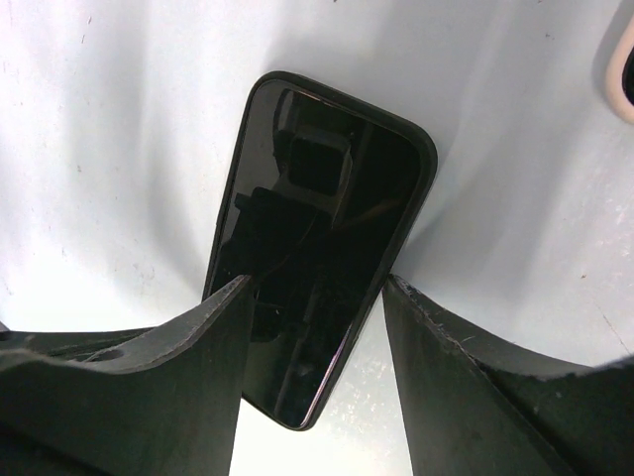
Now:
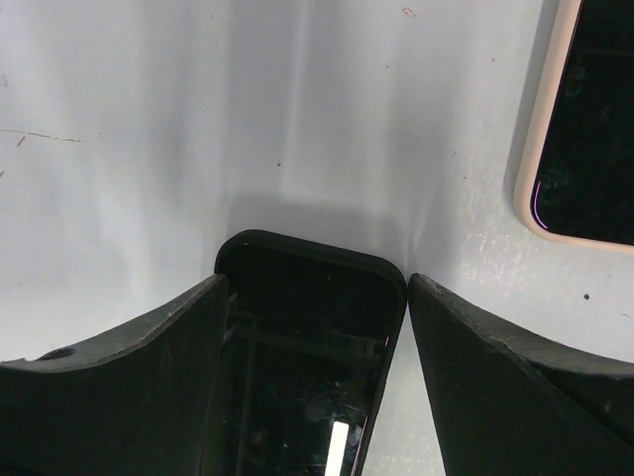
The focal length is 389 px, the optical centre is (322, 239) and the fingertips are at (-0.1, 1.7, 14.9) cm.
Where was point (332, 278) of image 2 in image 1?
[355, 132]
